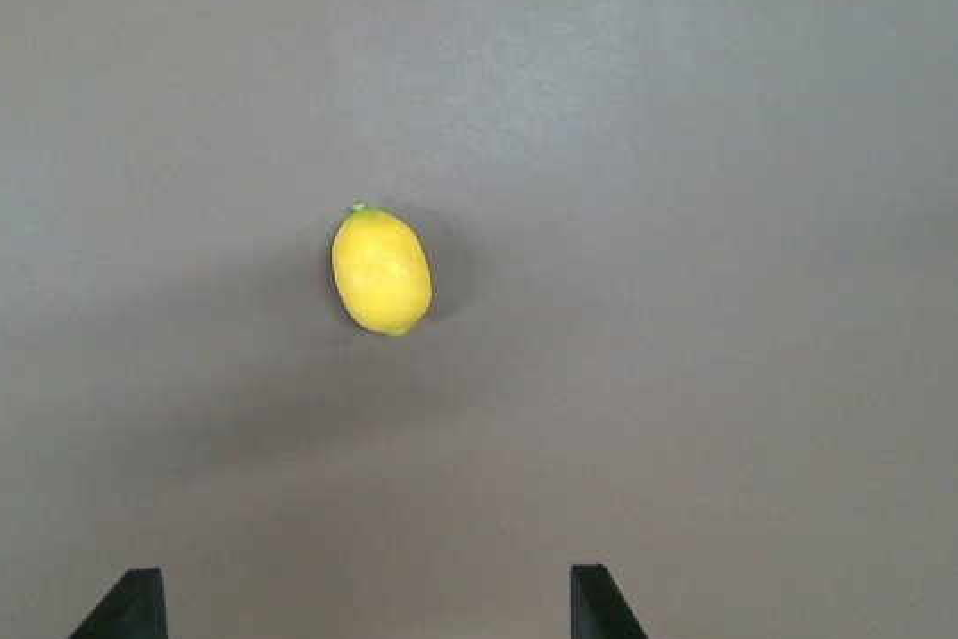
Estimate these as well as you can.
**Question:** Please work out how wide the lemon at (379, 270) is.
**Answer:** 7.1 cm

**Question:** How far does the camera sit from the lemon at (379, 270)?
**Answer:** 44.1 cm

